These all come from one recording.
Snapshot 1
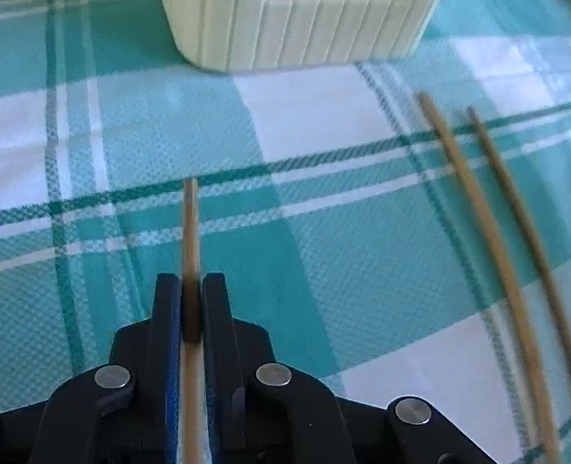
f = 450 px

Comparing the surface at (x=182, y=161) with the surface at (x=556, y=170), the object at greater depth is the surface at (x=556, y=170).
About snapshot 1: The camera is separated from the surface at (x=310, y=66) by 24.2 cm.
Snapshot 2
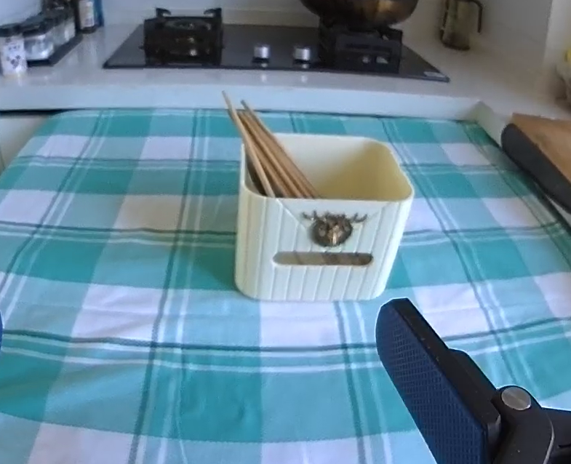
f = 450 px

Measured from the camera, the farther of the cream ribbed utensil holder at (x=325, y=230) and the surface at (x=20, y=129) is the surface at (x=20, y=129).
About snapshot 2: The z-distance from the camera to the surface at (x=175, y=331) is 40.7 cm.
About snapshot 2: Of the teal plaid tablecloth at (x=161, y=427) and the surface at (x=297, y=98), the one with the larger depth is the surface at (x=297, y=98).
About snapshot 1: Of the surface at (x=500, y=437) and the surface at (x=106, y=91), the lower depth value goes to the surface at (x=500, y=437).
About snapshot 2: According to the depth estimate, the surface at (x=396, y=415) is 35.9 cm from the camera.
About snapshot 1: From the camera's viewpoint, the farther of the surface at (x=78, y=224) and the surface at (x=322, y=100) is the surface at (x=322, y=100).
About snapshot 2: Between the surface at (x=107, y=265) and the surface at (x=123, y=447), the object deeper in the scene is the surface at (x=107, y=265).
